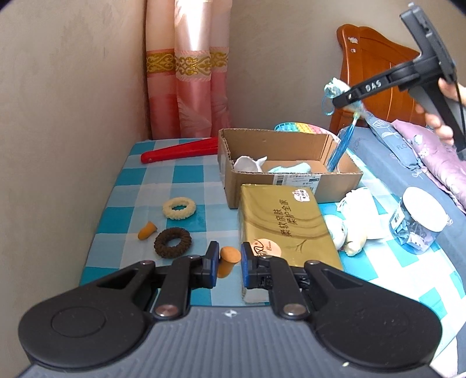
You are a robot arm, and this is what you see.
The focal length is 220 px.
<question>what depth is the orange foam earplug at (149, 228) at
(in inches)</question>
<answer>10.6 in</answer>
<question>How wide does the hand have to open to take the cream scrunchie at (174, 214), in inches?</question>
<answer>1.9 in</answer>
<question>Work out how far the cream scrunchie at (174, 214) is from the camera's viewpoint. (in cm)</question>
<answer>29.6 cm</answer>
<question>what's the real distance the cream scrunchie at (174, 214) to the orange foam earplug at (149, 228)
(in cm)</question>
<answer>4.2 cm</answer>
